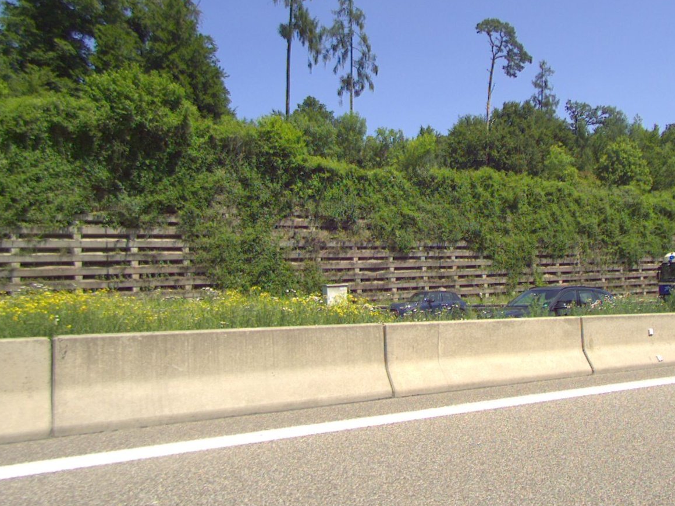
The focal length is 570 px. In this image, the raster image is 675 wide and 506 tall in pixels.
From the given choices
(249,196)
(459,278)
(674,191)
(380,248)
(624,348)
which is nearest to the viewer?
(624,348)

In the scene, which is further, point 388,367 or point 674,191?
point 674,191

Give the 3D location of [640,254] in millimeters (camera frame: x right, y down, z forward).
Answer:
(24782, 129, 45627)

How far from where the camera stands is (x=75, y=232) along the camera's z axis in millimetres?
26628

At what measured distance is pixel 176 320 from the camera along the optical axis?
659 centimetres

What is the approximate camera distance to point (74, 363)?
17.4 feet

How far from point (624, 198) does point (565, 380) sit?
44388 mm

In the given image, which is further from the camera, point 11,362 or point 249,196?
point 249,196

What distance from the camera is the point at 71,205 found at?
26509 mm

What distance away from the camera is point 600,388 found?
6928 millimetres

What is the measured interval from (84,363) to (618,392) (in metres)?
5.98

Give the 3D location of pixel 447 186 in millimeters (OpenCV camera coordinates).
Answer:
(7339, -4193, 37852)

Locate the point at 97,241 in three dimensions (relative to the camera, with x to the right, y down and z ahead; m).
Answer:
(-10.99, -0.49, 26.96)

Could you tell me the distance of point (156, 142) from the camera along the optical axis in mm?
29188

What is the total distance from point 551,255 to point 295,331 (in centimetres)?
3802

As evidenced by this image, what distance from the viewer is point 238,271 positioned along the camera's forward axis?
29.5 m

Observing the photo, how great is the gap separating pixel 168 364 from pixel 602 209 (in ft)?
146

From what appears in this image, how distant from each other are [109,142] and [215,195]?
5483mm

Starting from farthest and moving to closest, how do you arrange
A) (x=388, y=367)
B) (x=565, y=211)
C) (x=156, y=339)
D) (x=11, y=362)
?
(x=565, y=211)
(x=388, y=367)
(x=156, y=339)
(x=11, y=362)

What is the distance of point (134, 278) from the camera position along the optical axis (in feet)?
89.4

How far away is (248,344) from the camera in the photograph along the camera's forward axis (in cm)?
607

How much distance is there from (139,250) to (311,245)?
890 cm

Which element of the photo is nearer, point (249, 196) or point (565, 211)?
point (249, 196)
